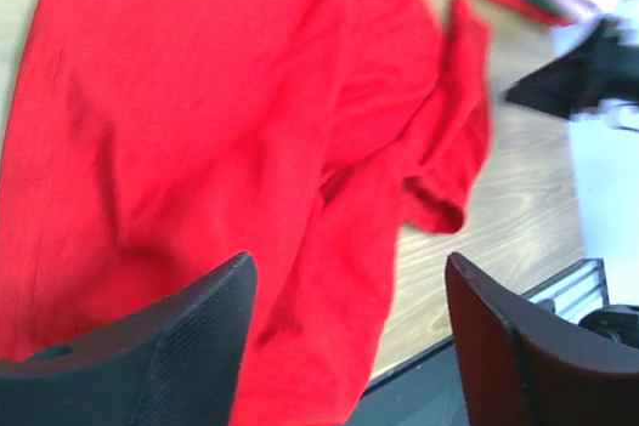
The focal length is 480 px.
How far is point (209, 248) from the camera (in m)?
0.274
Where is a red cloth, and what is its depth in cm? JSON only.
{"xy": [244, 81], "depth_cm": 32.9}
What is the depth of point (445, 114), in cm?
48.2
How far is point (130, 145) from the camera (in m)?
0.268
